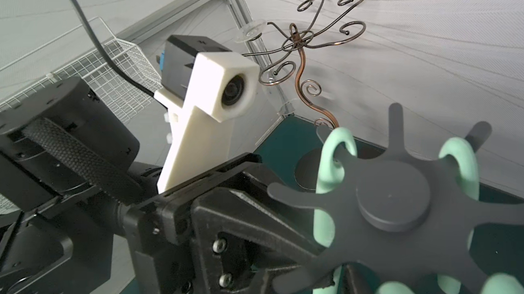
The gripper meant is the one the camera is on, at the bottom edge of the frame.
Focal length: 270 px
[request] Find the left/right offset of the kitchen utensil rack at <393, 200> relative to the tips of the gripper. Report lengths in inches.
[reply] Close to 1.4 in to the right.
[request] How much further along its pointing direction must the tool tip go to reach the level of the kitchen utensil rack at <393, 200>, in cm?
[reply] Roughly 2.4 cm ahead of the tips.
